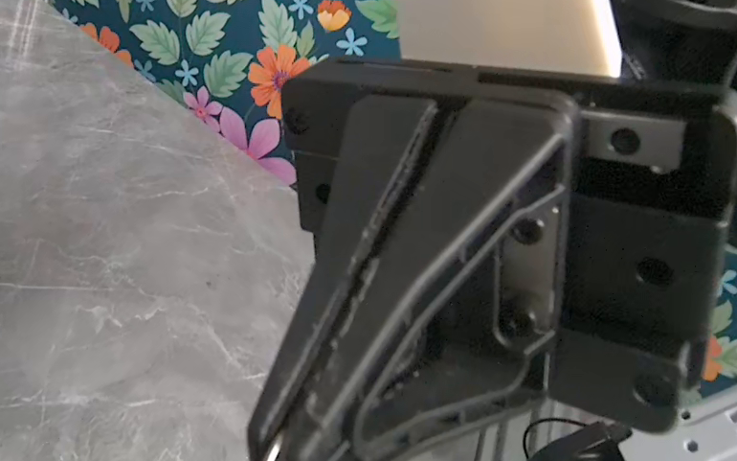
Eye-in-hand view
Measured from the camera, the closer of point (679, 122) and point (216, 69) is point (679, 122).
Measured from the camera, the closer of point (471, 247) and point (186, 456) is point (471, 247).
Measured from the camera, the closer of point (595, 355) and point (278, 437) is point (278, 437).
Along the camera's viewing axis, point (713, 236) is 14.3 cm out.
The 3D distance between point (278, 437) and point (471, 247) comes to 4.8 cm.
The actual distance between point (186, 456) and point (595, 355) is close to 37.1 cm.
